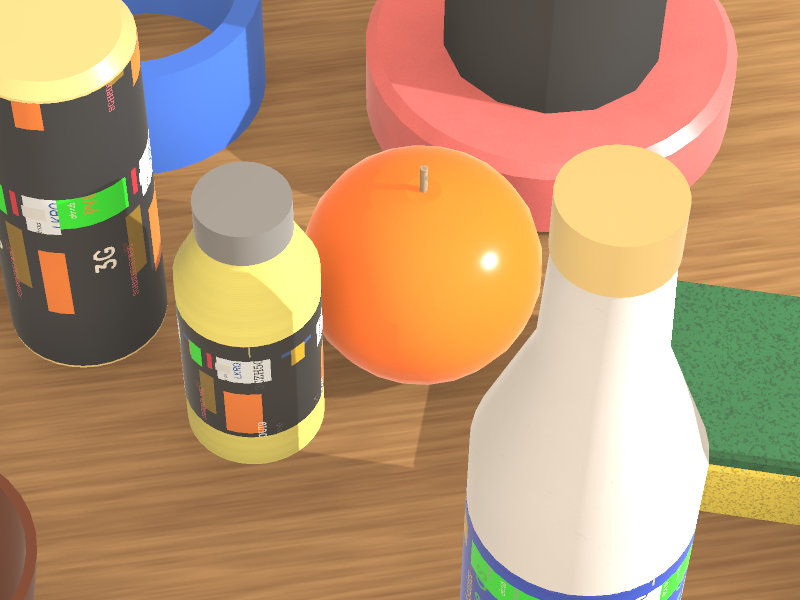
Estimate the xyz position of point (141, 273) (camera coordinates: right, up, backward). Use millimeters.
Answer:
(-84, 9, -708)

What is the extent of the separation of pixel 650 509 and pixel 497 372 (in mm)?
212

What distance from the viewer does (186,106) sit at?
76.9 cm

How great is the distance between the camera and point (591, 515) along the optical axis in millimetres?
522

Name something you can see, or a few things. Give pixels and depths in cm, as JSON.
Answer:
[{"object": "bottle", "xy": [249, 317], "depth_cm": 65.2}]

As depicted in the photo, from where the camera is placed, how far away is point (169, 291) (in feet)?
2.474

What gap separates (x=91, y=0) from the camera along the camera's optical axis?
652 millimetres

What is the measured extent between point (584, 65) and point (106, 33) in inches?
7.14

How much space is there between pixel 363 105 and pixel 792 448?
0.742 ft

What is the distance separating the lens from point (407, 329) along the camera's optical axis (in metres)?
0.682

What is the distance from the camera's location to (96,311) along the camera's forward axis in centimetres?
70.6

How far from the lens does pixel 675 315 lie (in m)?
0.707

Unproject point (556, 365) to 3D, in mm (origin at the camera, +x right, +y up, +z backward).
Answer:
(36, -15, -503)

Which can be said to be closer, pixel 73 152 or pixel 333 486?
pixel 73 152

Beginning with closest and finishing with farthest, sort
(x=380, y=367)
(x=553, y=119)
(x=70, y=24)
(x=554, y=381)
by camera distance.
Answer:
(x=554, y=381) → (x=70, y=24) → (x=380, y=367) → (x=553, y=119)

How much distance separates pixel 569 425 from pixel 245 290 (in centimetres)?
16.5

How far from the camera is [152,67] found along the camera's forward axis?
75.6cm

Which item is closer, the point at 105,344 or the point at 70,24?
the point at 70,24
